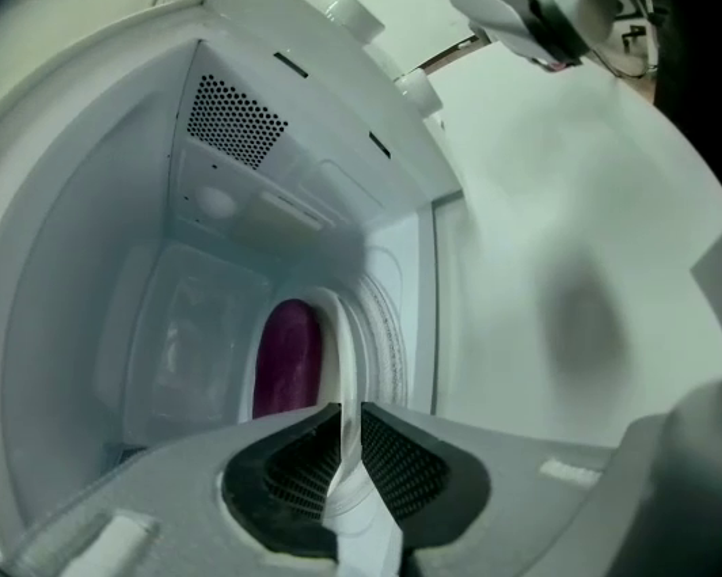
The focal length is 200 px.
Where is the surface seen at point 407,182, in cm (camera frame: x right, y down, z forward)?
(3.8, -8.7, 15.8)

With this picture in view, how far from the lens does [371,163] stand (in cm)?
12.7

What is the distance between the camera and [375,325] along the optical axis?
151 millimetres

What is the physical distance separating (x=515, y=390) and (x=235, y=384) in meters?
0.341

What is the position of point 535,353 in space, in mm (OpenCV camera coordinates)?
(120, 43, 112)

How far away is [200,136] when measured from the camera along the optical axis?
0.316ft

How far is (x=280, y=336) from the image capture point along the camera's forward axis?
0.495 feet

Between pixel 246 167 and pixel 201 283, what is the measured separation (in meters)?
0.212

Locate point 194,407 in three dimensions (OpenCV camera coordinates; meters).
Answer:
(-0.231, 0.163, 0.210)

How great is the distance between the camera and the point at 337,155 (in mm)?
118

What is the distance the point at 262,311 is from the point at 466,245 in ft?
0.964

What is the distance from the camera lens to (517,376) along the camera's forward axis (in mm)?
115

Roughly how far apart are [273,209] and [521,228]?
0.212 metres

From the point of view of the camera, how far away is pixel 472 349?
0.143 metres

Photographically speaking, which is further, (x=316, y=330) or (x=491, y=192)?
(x=491, y=192)

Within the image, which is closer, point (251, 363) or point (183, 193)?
point (183, 193)

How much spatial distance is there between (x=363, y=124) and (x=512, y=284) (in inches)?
6.31

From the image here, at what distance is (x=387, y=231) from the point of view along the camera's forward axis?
0.571 feet

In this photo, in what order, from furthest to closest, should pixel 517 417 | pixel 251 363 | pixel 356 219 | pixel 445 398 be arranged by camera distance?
pixel 251 363
pixel 356 219
pixel 445 398
pixel 517 417

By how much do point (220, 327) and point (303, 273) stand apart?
15.6 centimetres

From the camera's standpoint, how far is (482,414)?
119 millimetres

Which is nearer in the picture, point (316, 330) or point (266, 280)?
point (316, 330)

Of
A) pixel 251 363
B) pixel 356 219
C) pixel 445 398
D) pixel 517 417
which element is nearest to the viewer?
pixel 517 417
